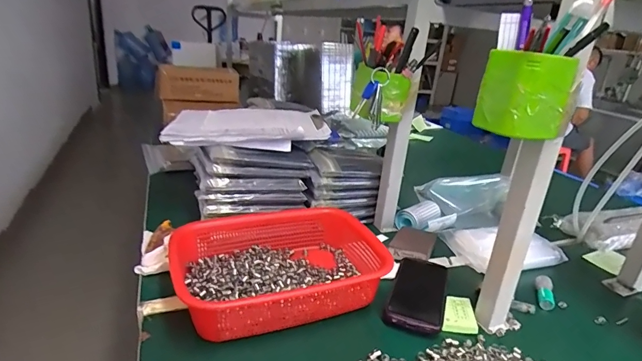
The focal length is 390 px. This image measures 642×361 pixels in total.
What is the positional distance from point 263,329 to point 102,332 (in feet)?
5.578

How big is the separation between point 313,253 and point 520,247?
332 mm

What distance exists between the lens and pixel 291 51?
2055mm

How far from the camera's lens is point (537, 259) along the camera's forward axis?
0.682m

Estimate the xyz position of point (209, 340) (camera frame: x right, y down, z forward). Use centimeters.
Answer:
(-13.3, 19.1, 46.9)

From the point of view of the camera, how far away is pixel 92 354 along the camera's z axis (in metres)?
1.763

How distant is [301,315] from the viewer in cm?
49.9

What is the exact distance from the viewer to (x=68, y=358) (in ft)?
5.636

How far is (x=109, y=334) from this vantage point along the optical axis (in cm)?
181.1

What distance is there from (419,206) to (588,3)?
1.721ft

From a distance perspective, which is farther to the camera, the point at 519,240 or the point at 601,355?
the point at 601,355

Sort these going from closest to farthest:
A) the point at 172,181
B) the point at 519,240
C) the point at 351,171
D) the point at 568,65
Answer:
1. the point at 568,65
2. the point at 519,240
3. the point at 351,171
4. the point at 172,181

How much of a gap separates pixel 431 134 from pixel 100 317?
5.734 feet

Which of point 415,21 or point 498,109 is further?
point 415,21

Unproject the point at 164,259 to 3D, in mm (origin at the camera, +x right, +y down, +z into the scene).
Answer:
(-247, 125, 627)

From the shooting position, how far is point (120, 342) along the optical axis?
1.813 meters

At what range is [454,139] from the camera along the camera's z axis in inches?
68.09

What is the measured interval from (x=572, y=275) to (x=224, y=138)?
0.690 m

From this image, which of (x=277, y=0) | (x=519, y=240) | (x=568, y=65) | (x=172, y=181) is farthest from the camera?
(x=277, y=0)

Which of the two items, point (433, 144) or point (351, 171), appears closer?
point (351, 171)

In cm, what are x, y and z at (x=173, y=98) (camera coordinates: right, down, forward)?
(-55.1, -30.8, 149.6)

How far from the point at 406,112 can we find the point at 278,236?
31.6 centimetres

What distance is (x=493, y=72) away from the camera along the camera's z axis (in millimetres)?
409
